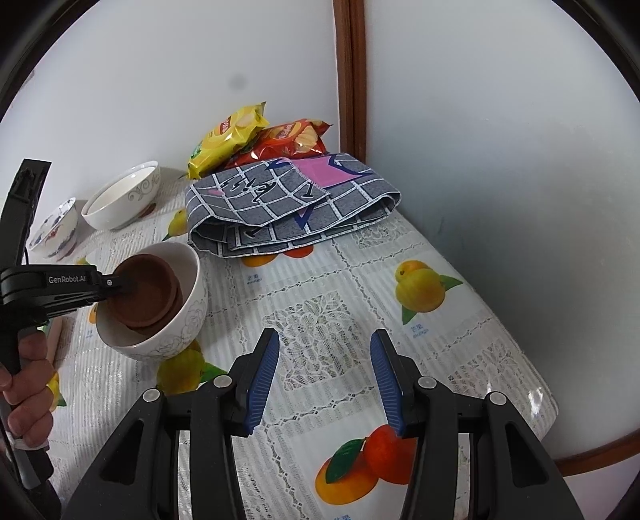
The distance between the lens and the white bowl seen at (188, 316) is 0.166 m.
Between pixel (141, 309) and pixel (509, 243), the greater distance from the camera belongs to pixel (509, 243).
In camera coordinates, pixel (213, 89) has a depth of 0.383 m.
